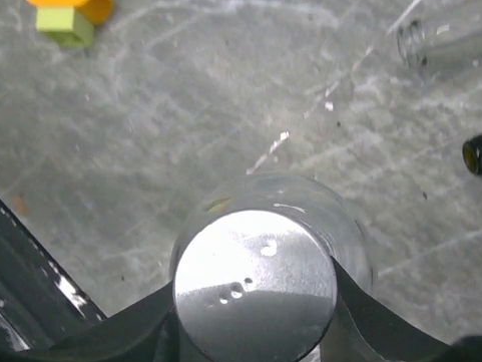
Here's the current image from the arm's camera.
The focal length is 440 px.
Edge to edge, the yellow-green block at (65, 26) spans 0.03 meters.
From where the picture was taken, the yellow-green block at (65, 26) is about 0.35 meters away.
